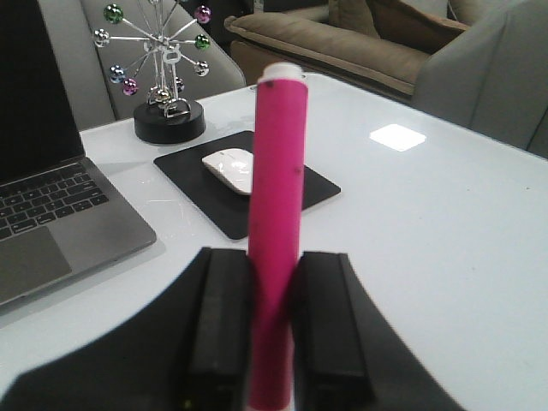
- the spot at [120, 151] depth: 593 mm.
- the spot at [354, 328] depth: 84 mm.
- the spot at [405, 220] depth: 477 mm.
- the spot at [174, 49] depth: 572 mm.
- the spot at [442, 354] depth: 338 mm.
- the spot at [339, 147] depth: 616 mm.
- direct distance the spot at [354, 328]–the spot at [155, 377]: 39 mm.
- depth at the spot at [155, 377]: 66 mm.
